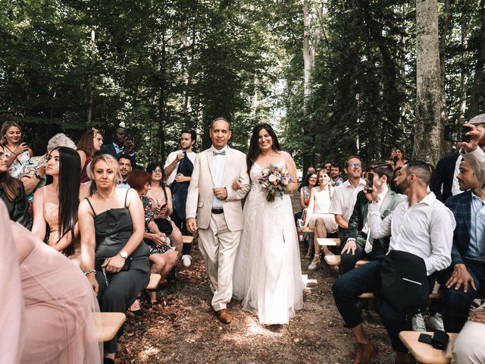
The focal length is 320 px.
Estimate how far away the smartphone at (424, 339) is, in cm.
239.5
